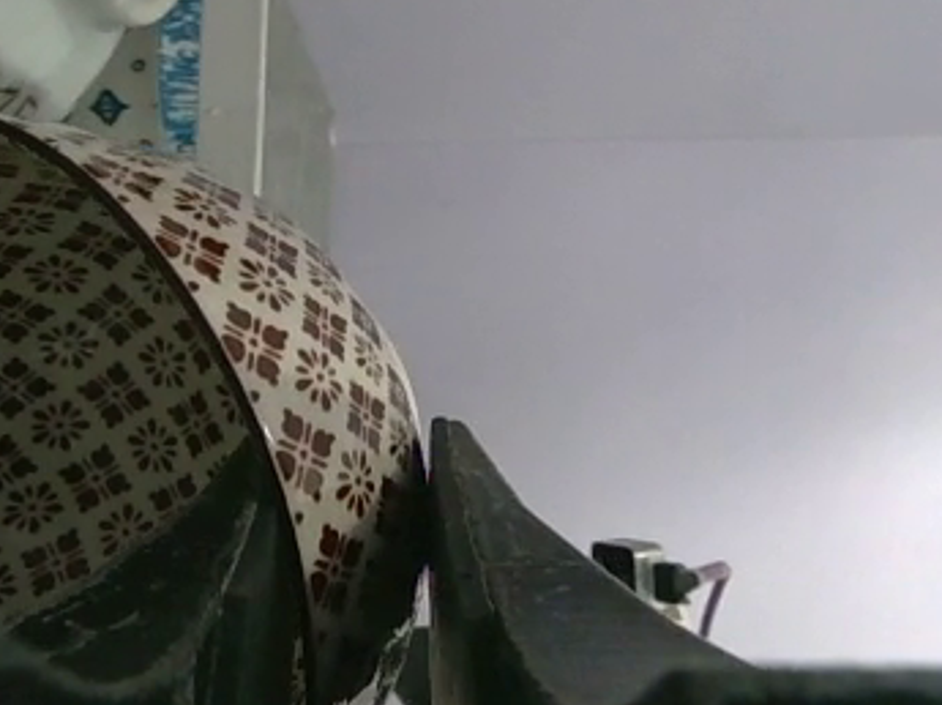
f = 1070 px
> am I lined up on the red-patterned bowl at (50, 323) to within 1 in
no
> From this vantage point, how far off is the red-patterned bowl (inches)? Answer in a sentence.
That's 7.0 in.
